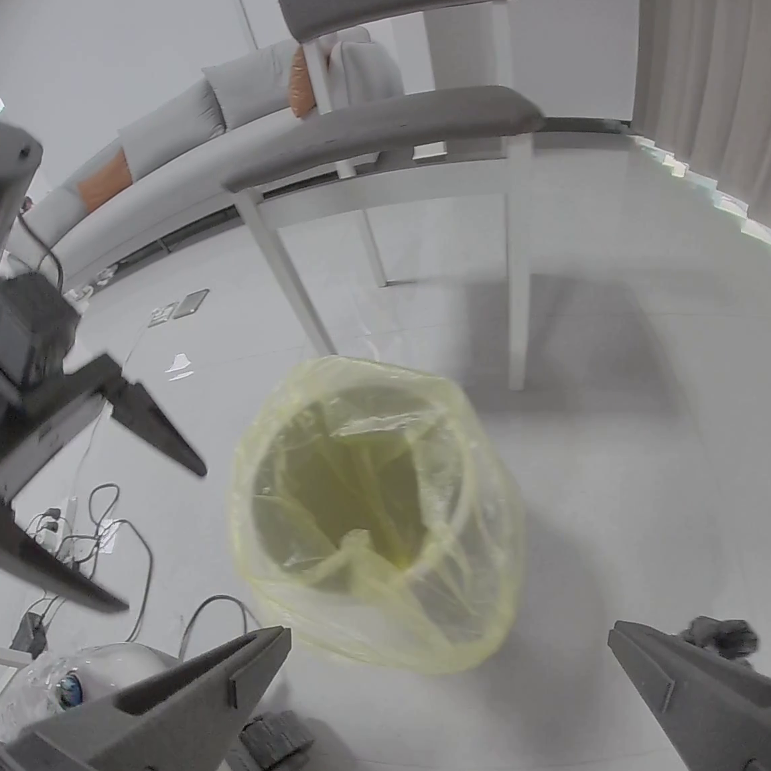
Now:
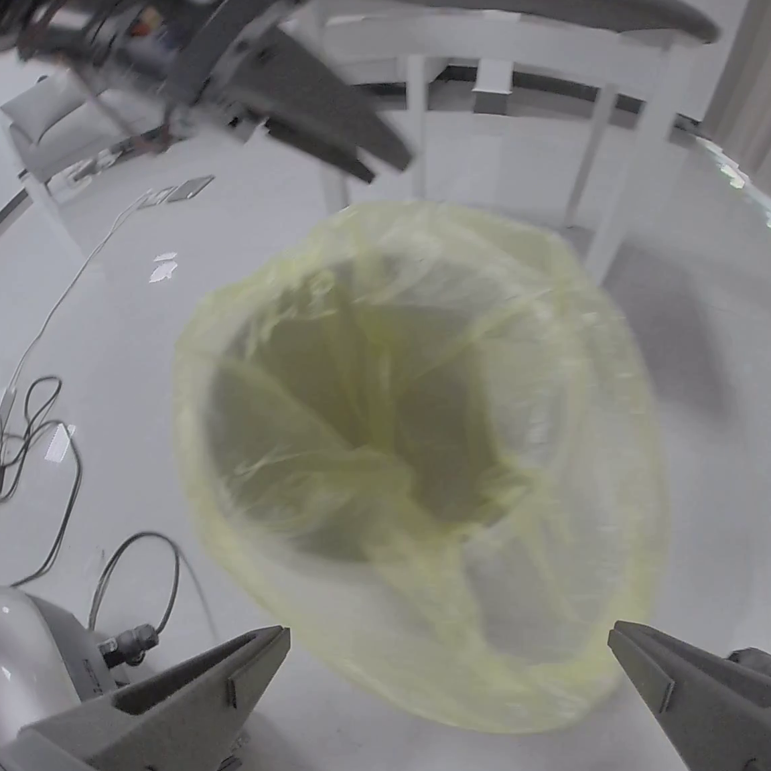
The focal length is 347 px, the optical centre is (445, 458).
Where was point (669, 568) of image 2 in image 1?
[635, 558]
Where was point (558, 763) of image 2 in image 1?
[560, 735]
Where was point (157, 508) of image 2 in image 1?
[222, 577]
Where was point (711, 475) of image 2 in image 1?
[667, 470]
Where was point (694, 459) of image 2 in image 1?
[649, 459]
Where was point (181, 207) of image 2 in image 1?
[186, 321]
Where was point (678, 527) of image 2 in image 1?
[639, 522]
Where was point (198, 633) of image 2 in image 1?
hidden
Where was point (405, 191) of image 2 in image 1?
[372, 276]
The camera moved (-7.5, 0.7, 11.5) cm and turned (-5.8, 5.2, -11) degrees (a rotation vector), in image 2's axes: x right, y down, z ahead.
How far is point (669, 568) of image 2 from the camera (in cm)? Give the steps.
Match in image 1: (635, 558)
Lens distortion: too large to triangulate
Estimated depth ≈ 37.7 cm
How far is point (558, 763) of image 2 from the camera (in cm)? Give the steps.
Match in image 1: (560, 735)
Lens distortion: too large to triangulate
Estimated depth ≈ 28.8 cm
